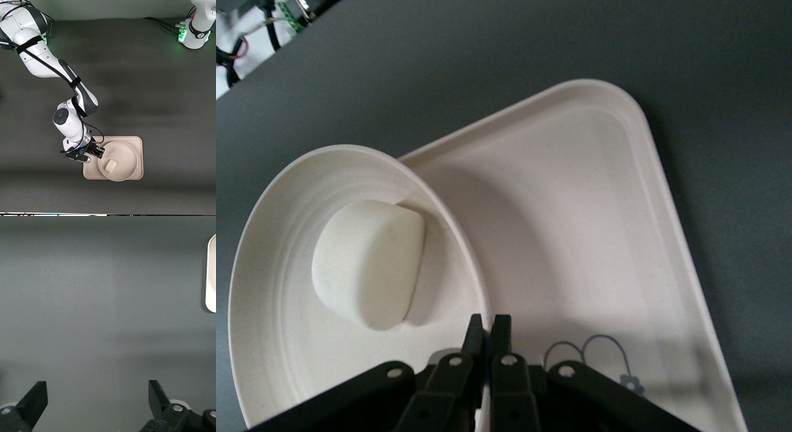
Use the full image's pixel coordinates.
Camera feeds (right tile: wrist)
[request] narrower than 1 inch, the bun at pixel (368,262)?
[reply] No.
[request] Q: distance between the bun at pixel (368,262) and the small drawing at pixel (599,355)? Round it. Use a full sentence.
[reply] distance from the bun at pixel (368,262) to the small drawing at pixel (599,355) is roughly 5 inches
[request] Camera distance of the small drawing at pixel (599,355)? Round it. Use a full sentence.
[reply] The distance between the lens and the small drawing at pixel (599,355) is 6 inches.
